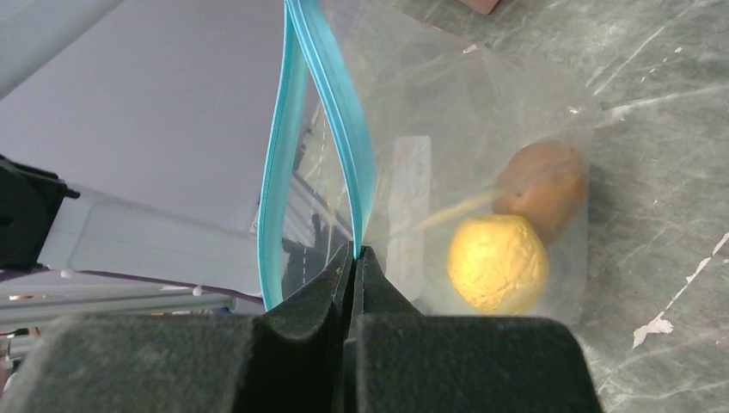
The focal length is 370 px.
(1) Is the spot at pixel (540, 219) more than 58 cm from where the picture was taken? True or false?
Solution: false
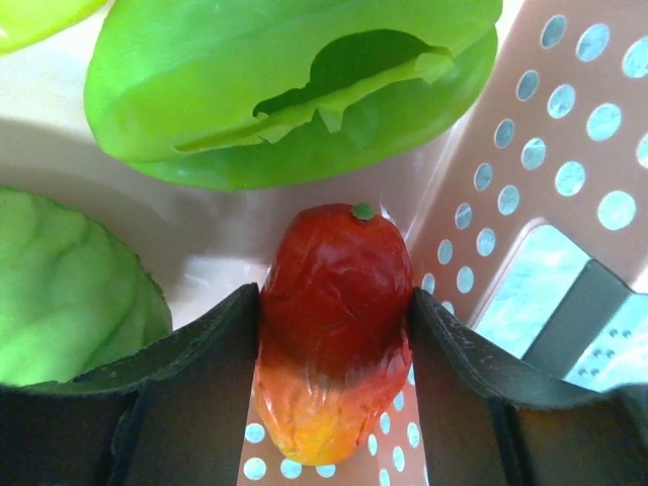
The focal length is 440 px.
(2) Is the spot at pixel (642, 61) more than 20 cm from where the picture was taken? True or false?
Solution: false
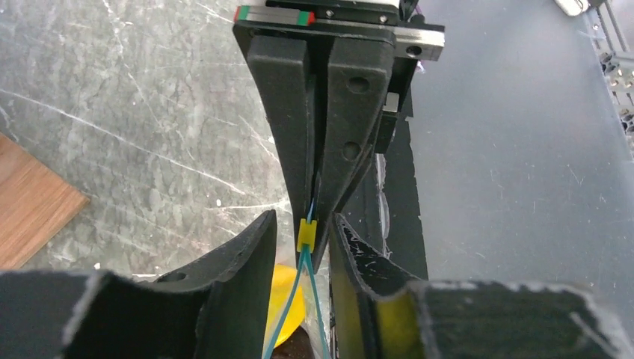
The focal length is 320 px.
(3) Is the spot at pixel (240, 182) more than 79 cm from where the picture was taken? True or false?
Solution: false
